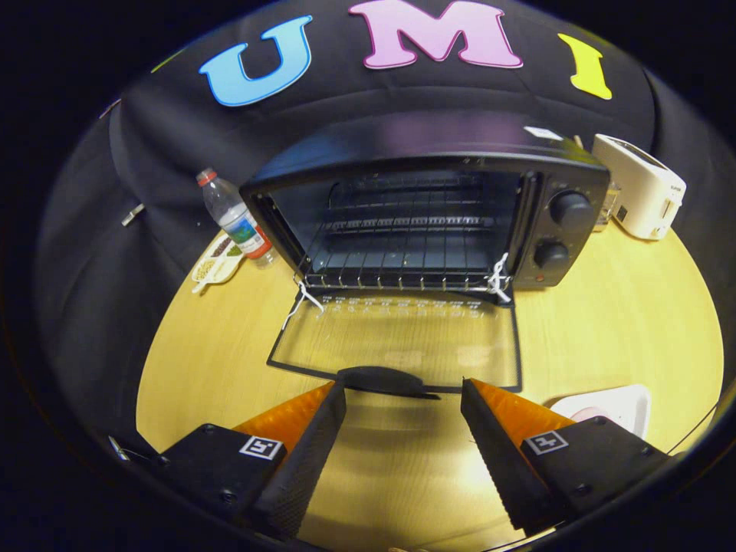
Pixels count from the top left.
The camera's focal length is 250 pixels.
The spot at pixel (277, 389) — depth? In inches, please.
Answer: Approximately 9.3 inches
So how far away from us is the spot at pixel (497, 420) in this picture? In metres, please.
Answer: Approximately 0.080 metres
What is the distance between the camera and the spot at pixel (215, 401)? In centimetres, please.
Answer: Approximately 23.8 centimetres
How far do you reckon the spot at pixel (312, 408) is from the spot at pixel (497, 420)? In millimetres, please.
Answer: Approximately 91 millimetres
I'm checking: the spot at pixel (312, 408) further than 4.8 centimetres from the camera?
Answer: Yep
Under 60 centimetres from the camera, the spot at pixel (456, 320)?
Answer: Yep
